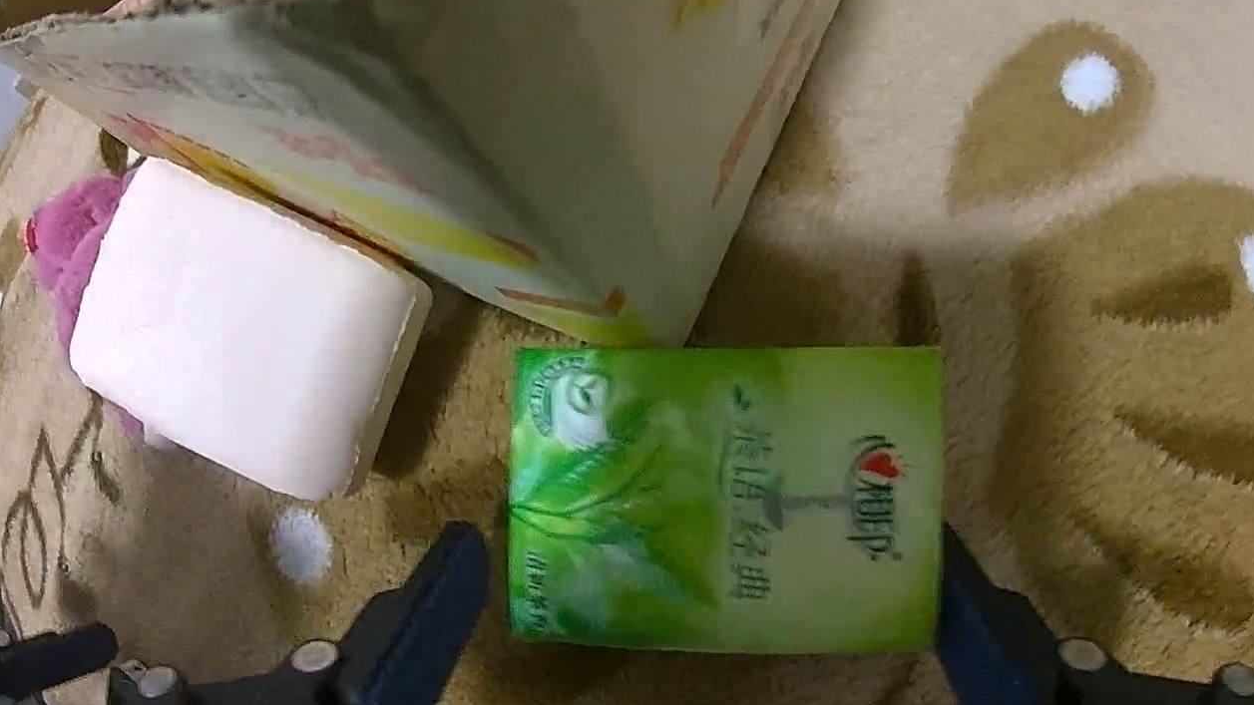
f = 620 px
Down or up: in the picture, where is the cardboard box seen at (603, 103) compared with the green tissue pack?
up
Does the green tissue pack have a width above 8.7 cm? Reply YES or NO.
NO
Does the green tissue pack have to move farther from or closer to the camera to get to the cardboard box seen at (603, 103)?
closer
